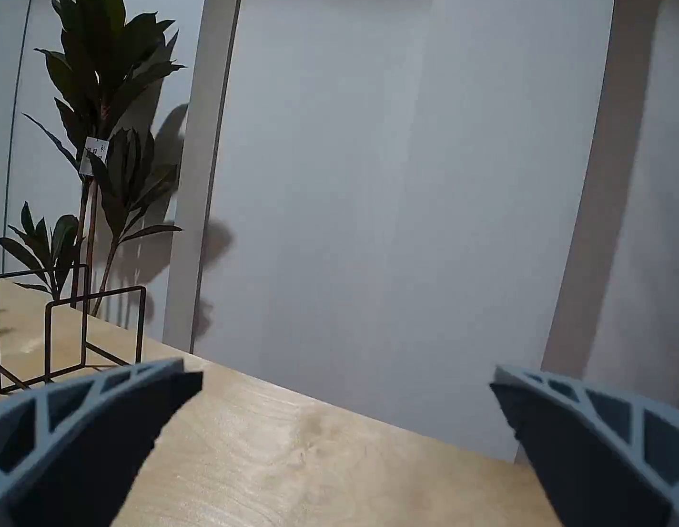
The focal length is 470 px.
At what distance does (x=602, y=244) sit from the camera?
1.358 m

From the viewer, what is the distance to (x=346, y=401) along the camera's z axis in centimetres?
170.7

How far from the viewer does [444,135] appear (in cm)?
130.0

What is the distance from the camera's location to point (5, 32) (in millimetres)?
1985

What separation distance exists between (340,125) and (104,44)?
0.804 metres

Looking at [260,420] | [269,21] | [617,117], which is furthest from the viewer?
[269,21]

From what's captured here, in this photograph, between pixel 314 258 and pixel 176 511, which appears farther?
pixel 314 258

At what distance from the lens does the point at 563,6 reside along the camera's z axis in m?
1.142

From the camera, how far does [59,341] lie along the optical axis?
2.111ft

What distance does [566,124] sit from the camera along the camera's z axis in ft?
3.879

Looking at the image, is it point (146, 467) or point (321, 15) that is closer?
point (146, 467)

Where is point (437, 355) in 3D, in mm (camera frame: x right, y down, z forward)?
(294, 279, 1392)

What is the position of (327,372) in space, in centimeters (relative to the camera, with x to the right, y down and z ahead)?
(-4.4, 40.7, 172.1)

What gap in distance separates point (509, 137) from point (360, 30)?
26.17 inches

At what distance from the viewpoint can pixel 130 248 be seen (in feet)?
5.712

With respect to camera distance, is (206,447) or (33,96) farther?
(33,96)

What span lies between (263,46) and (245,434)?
1.528 metres

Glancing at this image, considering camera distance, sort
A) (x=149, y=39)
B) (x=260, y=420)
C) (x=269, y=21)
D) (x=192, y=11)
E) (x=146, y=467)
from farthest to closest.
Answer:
(x=269, y=21) → (x=192, y=11) → (x=149, y=39) → (x=260, y=420) → (x=146, y=467)

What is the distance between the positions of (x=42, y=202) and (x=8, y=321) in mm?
1768

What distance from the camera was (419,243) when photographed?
1369mm

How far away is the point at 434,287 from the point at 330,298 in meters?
0.447

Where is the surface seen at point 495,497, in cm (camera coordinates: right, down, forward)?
(16.2, 24.5, 47.1)

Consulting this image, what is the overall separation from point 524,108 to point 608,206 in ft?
1.354
